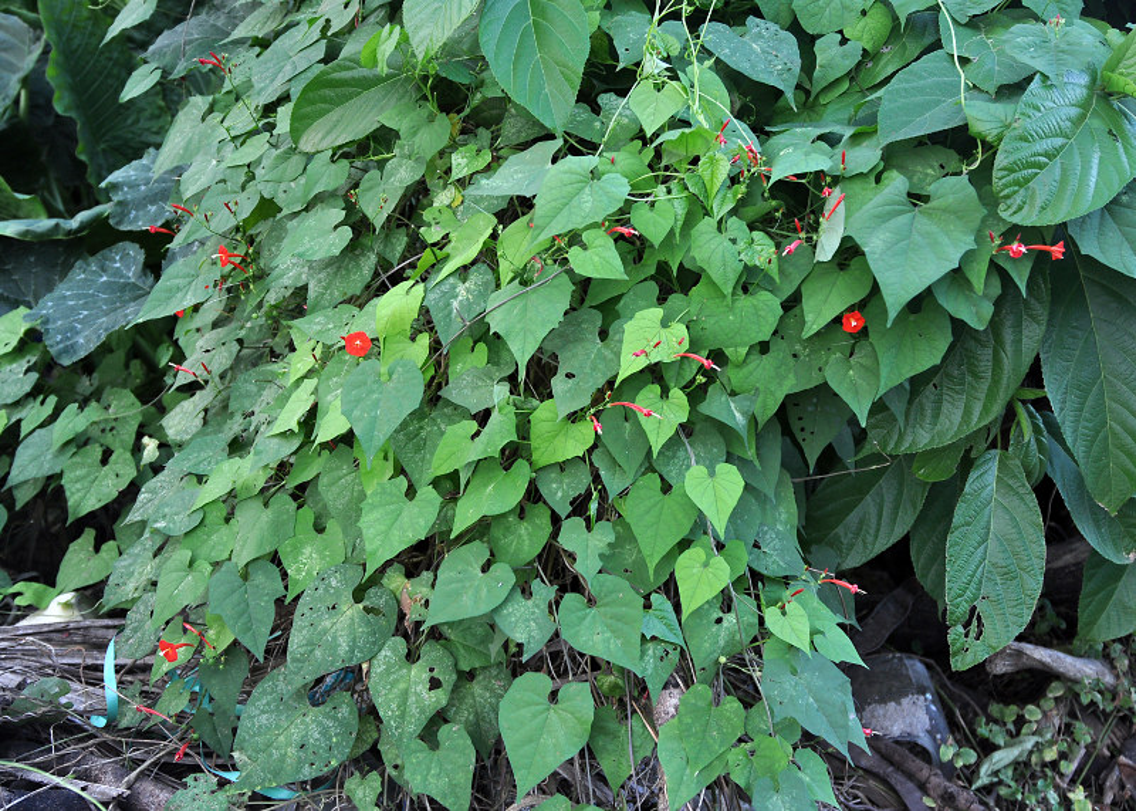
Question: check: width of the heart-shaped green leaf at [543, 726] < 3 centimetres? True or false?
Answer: False.

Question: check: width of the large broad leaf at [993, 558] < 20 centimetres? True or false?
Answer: True.

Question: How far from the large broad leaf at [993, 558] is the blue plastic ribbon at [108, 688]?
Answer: 77.5 centimetres.

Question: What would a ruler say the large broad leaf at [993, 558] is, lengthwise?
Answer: 17.0 centimetres.

